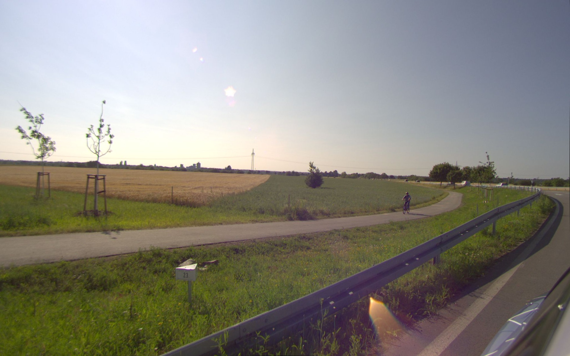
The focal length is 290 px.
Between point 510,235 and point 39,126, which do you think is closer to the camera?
point 510,235

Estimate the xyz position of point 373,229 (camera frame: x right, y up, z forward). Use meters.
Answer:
(4.14, -2.35, 13.19)

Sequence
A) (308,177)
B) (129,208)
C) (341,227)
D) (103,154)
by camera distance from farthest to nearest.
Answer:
(308,177), (129,208), (103,154), (341,227)

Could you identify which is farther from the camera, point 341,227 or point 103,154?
point 103,154

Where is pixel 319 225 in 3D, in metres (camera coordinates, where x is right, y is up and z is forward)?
(1.73, -2.23, 13.32)

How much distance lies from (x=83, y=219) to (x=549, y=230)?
51.5 feet

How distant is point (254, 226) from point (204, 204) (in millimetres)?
7661

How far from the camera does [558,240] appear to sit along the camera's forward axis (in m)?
7.14

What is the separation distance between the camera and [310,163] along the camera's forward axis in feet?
250

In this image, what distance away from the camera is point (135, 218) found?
1284 centimetres

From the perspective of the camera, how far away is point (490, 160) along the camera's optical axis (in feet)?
120

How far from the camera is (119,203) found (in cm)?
1829

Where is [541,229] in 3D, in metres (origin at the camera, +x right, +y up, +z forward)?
(7.59, -1.55, 8.61)

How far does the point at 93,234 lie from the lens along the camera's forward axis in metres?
8.67

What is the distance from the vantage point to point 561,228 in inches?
346

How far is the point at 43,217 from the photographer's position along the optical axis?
32.6 ft

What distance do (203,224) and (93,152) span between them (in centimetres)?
627

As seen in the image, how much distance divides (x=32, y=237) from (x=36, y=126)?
1566 cm

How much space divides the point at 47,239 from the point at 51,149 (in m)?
16.0

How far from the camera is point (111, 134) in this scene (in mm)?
13574

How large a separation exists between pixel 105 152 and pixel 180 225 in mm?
5784

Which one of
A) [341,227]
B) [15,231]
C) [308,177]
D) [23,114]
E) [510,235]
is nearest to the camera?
[510,235]

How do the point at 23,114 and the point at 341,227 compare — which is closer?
the point at 341,227
